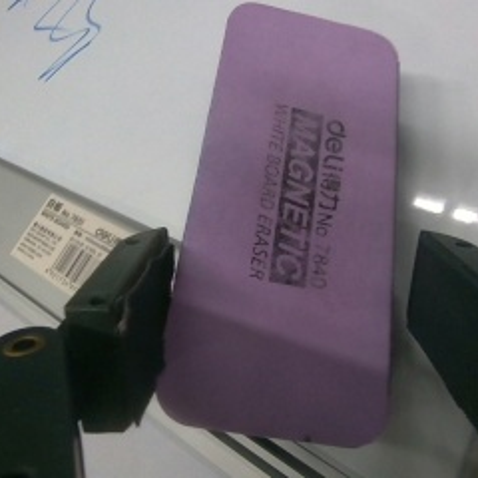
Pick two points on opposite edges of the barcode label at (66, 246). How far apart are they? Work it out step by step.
Physical size ≈ 3.1 cm
Endpoints: (46, 277), (90, 213)
Size in pixels = √((90 − 46)² + (277 − 213)²) = 78 px
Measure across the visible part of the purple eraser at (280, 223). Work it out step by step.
Physical size ≈ 4.4 cm
Endpoints: (190, 210), (391, 240)
Size in pixels = √((391 − 190)² + (240 − 210)²) = 203 px
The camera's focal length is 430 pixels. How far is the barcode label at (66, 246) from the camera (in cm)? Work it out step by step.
Depth = focal length × physical size / size in pixels = 430 × 3.1 / 78 = 17.1 cm
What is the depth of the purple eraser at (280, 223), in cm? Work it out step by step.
Depth = focal length × physical size / size in pixels = 430 × 4.4 / 203 = 9.3 cm
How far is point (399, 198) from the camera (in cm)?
13.6
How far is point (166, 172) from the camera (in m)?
0.17
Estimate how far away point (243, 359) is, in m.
0.09
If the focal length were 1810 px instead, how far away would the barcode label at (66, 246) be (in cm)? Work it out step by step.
Depth = focal length × physical size / size in pixels = 1810 × 3.1 / 78 = 71.9 cm
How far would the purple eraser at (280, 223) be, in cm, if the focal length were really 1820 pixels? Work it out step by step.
Depth = focal length × physical size / size in pixels = 1820 × 4.4 / 203 = 39.4 cm
